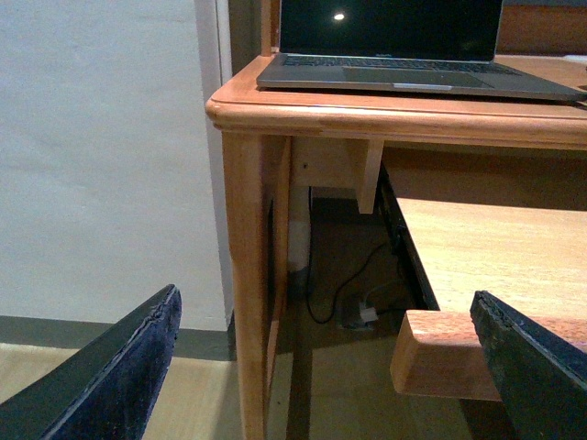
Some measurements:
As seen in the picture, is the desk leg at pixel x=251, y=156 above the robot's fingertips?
Yes.
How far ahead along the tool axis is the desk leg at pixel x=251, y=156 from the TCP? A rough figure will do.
About 24 cm along the axis.
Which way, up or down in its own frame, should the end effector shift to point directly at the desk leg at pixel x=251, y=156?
You'd move down.
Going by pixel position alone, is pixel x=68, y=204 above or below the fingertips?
In the photo, pixel x=68, y=204 is above the fingertips.
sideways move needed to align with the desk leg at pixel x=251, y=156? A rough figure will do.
Probably 5 cm left.
